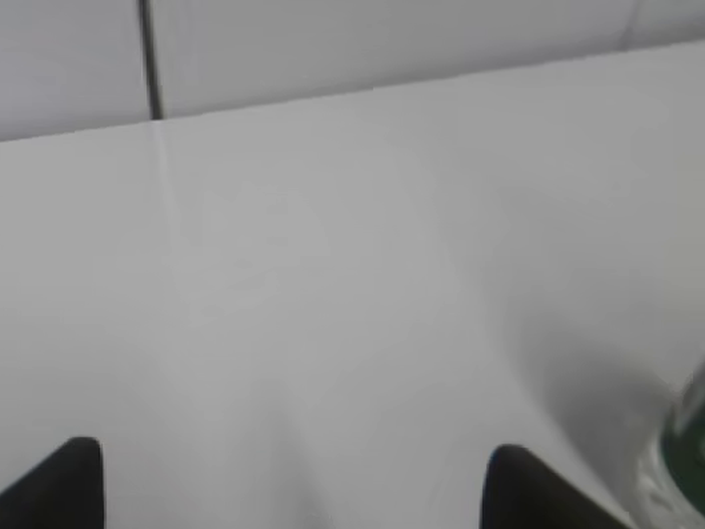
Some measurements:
* **left or right the bottle at (685, 455):** right
* **gripper advance to level with the bottle at (685, 455) (inches):** 3.0
